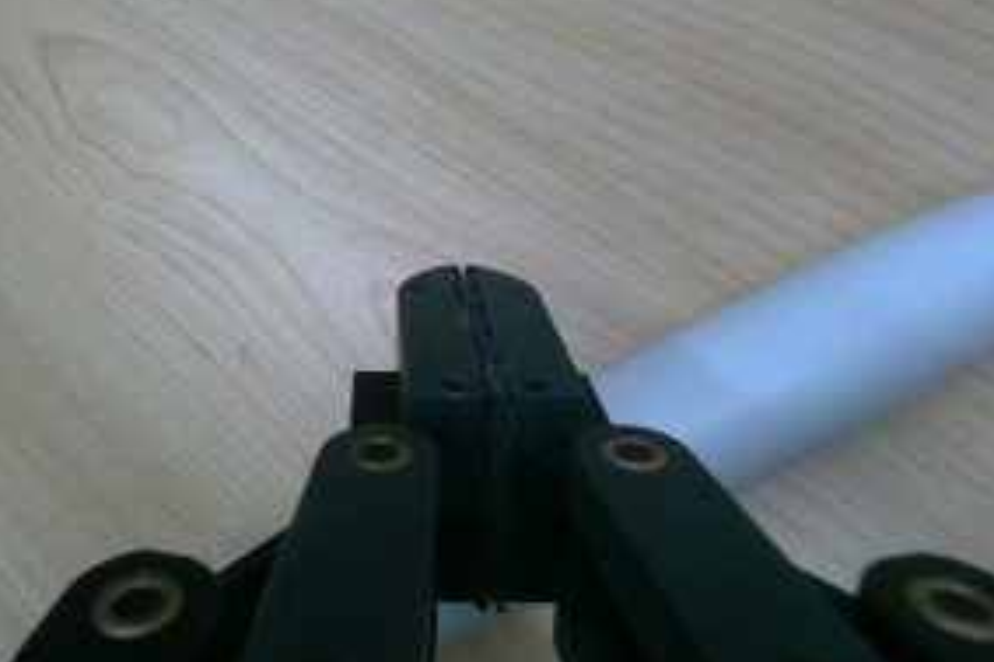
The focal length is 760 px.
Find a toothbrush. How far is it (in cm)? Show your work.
Location: (883, 323)
Edge pixels: (858, 245), (927, 383)
Span in pixels = sqrt((927 - 858)**2 + (383 - 245)**2) = 154 px
Physical span ~ 2.4 cm
Distance from the camera = focal length * physical span / span in pixels = 760 * 2.4 / 154 = 11.8 cm
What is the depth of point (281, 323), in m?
0.14
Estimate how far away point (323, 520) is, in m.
0.06
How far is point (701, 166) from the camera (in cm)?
14.3
